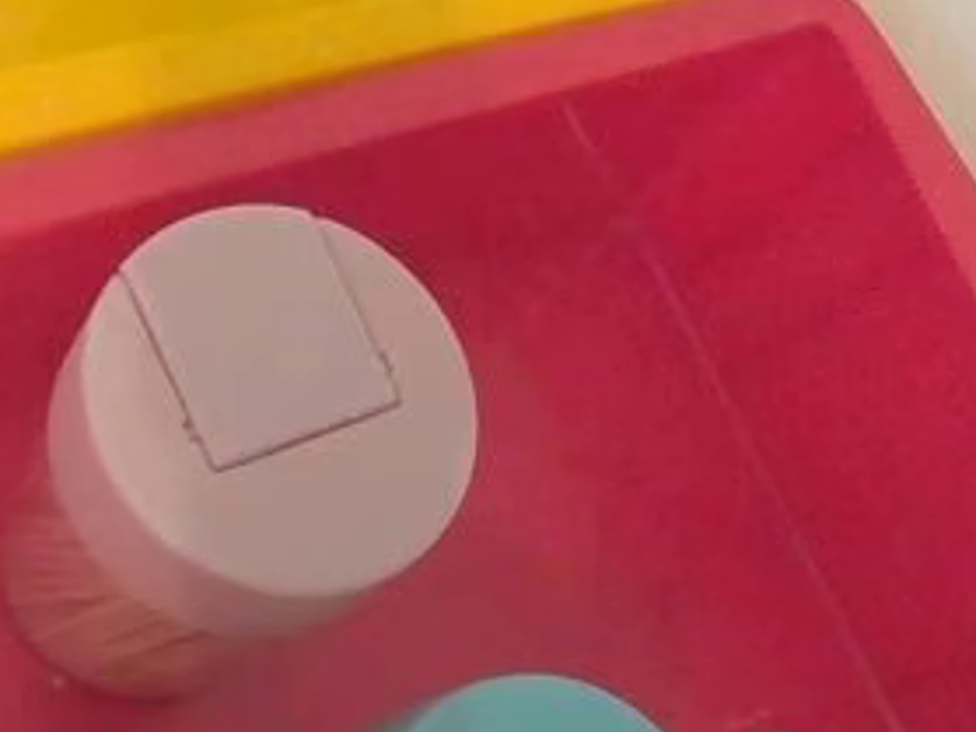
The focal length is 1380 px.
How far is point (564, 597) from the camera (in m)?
0.27
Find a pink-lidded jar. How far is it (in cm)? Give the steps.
Pixel: (257, 453)
Edge pixels: (61, 377), (417, 555)
Span in the image = √((417 − 61)² + (555 − 377)²) = 398 px
Physical span ≈ 4.6 cm
Depth = focal length × physical span ÷ span in the image = 1380 × 4.6 ÷ 398 = 15.9 cm
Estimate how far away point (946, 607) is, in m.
0.26
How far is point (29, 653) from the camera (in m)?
0.22
